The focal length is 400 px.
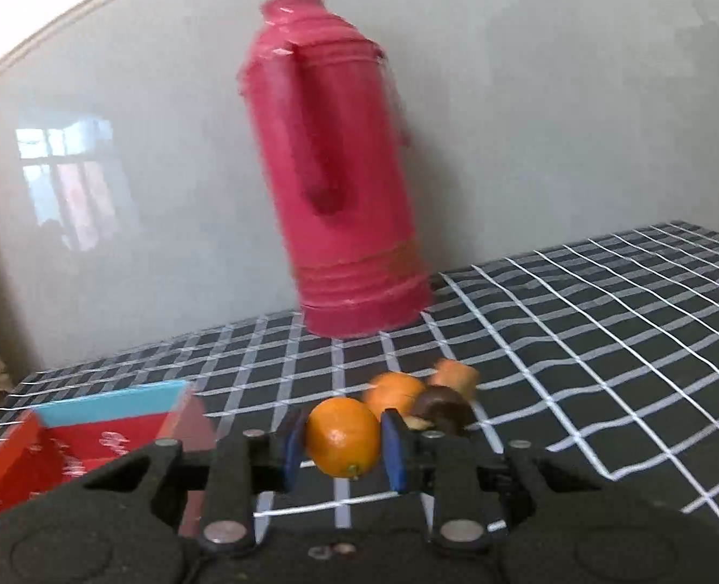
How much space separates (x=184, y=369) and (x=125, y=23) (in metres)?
0.490

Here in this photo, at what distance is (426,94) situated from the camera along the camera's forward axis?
463 mm

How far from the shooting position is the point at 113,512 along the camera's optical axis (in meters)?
0.054

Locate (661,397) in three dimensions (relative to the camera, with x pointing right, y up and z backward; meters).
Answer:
(0.196, -0.063, -0.198)

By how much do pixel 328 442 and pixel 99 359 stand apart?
1.716 ft

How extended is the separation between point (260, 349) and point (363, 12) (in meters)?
0.438

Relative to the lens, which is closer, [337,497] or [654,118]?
[337,497]

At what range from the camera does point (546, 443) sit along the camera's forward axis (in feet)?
0.645

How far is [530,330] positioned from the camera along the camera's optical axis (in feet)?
1.052

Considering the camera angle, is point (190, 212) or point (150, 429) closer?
point (150, 429)

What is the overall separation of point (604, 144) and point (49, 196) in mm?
829

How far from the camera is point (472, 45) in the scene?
17.54 inches

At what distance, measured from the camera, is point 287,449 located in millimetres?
100

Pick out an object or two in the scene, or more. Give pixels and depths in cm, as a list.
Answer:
- red box (102,441): 25.0 cm
- dark brown round fruit (443,406): 20.9 cm
- tall red thermos flask (339,172): 33.9 cm

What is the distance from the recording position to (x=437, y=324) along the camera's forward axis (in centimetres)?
37.4

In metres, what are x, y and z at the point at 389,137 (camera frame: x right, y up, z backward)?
(0.029, 0.148, -0.363)

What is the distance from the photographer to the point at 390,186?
1.201 ft

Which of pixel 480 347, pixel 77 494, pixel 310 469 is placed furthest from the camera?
pixel 480 347
